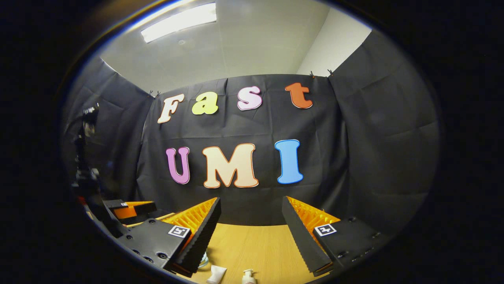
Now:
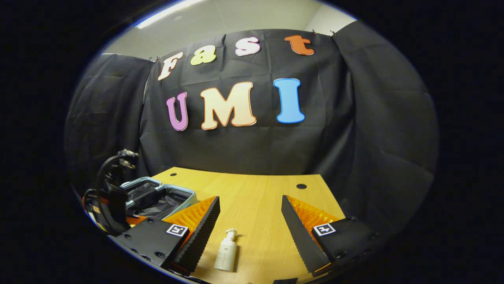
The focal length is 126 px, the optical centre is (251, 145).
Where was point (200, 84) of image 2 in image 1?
[202, 139]
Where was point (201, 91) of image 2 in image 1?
[203, 148]
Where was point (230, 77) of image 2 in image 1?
[232, 135]
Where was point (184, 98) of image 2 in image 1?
[185, 154]
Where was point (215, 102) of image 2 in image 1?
[217, 162]
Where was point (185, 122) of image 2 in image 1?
[186, 177]
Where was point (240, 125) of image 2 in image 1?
[243, 186]
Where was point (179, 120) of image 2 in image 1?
[180, 174]
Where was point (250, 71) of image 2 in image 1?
[252, 131]
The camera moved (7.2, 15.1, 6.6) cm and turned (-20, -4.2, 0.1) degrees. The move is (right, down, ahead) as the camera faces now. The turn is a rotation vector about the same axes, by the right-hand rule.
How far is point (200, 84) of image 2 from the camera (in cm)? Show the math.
Same point in image 1: (202, 139)
Lens distortion: too large to triangulate
Depth: about 75.0 cm
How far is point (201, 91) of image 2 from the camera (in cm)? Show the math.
Same point in image 1: (203, 148)
Lens distortion: too large to triangulate
Depth: about 75.6 cm
